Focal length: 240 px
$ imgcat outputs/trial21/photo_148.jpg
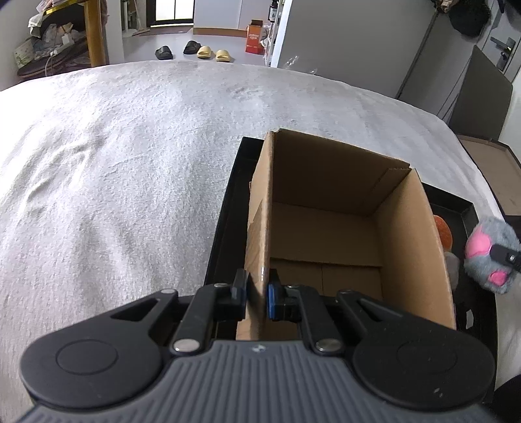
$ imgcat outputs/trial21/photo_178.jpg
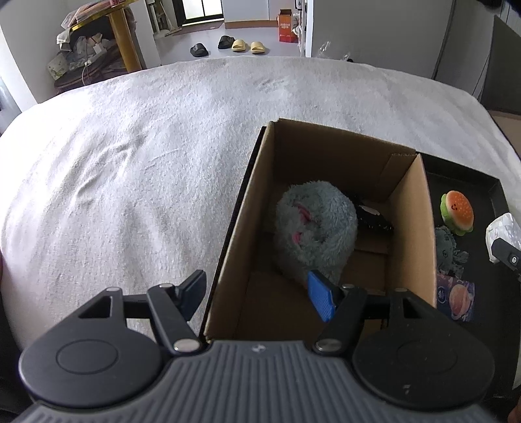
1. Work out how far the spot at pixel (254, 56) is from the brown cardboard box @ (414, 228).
approx. 0.547m
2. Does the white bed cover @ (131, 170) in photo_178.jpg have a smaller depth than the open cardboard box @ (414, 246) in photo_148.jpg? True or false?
false
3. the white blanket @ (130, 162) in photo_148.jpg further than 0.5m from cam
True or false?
false
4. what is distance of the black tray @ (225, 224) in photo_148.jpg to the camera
approx. 0.219m
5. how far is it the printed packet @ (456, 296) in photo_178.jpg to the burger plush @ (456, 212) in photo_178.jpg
approx. 0.102m
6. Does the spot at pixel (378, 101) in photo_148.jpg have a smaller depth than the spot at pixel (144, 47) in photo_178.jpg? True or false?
true
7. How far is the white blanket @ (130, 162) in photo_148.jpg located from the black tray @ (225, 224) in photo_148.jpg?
approx. 0.165m
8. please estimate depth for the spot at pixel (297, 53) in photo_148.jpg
approx. 1.155m
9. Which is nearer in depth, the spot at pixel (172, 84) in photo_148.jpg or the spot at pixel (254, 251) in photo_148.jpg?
the spot at pixel (254, 251) in photo_148.jpg
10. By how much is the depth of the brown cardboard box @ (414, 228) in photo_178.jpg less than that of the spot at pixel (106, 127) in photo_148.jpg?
0.143m
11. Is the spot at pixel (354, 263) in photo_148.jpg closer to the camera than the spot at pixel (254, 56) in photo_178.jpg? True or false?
true
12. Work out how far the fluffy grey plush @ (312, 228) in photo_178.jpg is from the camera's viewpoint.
approx. 0.186m
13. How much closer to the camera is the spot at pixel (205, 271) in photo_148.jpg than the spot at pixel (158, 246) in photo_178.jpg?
0.045m
